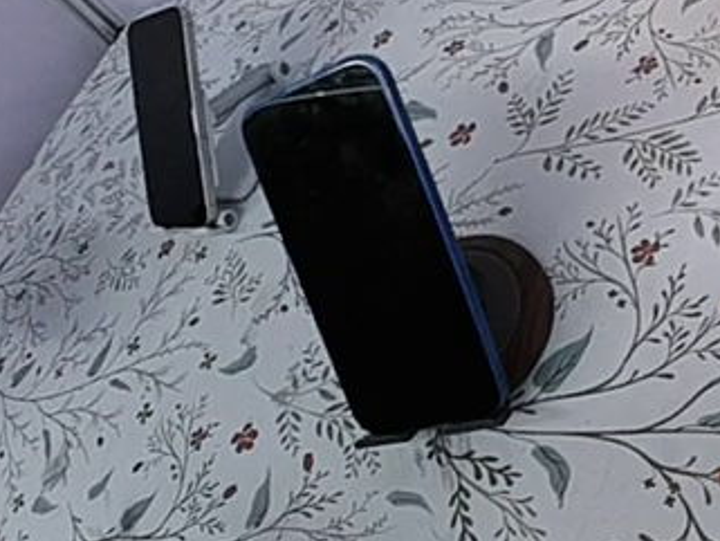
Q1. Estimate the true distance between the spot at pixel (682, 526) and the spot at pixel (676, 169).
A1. My estimate is 0.158 metres.

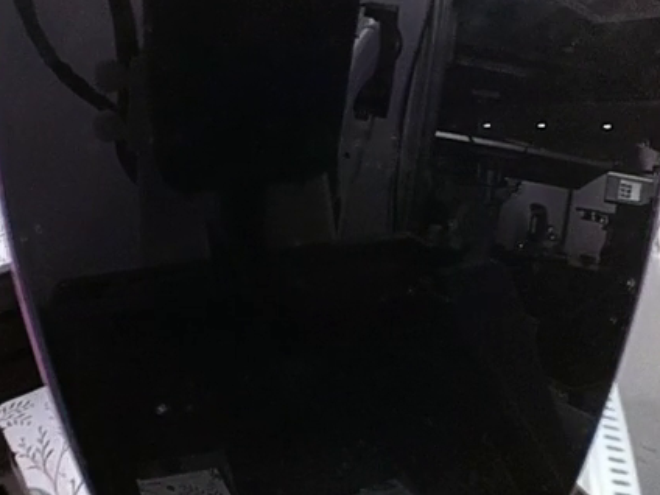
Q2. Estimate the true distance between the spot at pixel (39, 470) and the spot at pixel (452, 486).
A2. My estimate is 0.291 metres.

